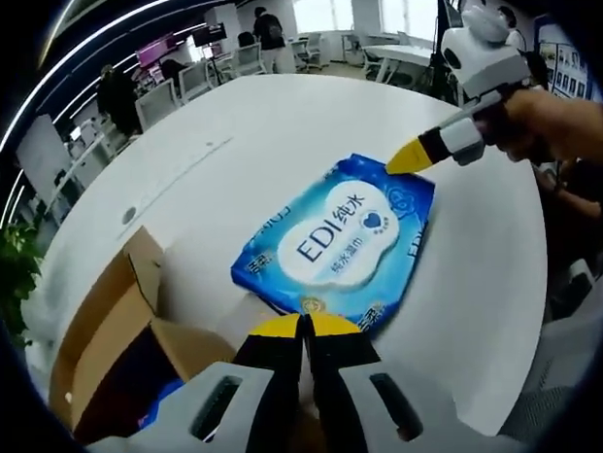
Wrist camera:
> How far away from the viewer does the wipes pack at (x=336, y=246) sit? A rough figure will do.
15 centimetres
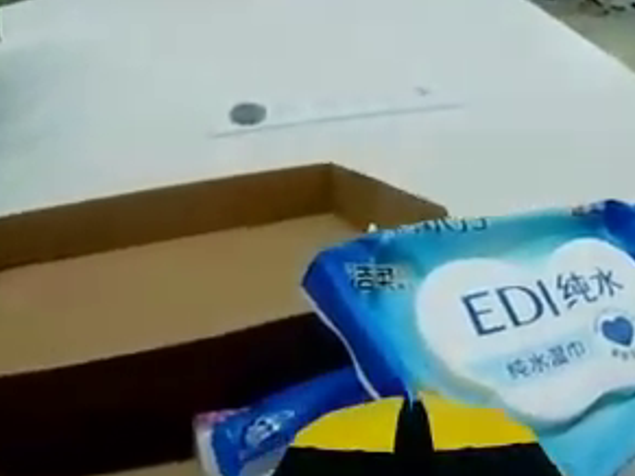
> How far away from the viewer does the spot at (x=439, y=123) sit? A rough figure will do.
48 centimetres
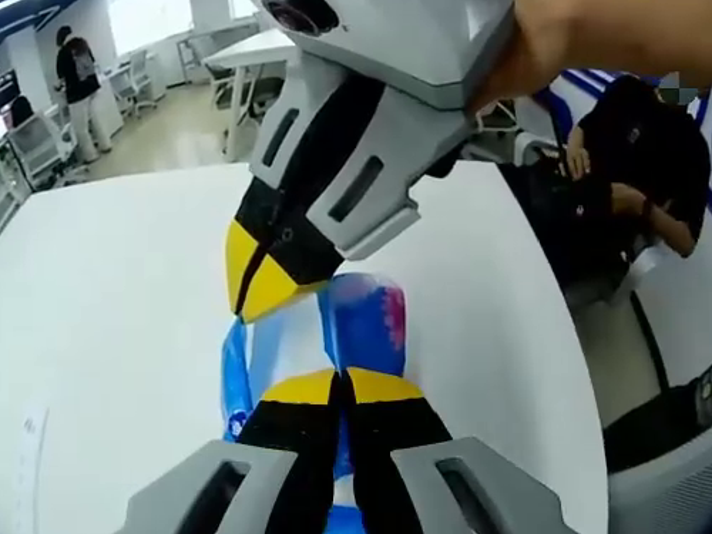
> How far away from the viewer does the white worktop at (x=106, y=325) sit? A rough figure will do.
25 centimetres
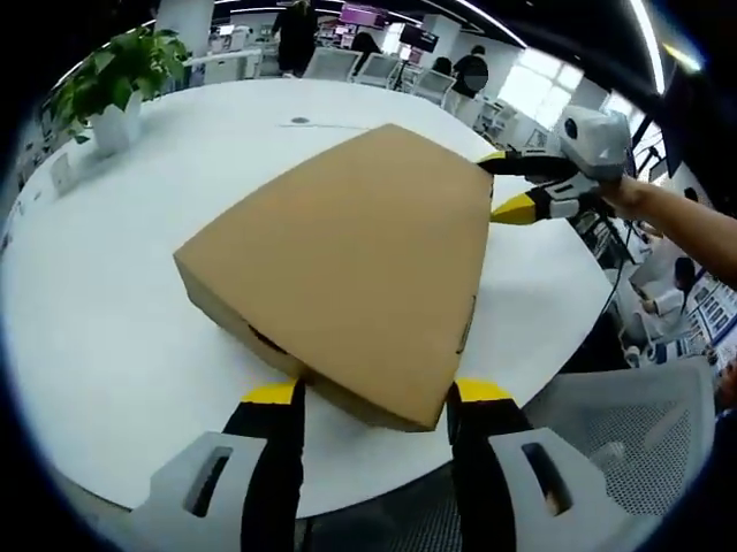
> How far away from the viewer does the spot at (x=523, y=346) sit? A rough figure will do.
24 centimetres
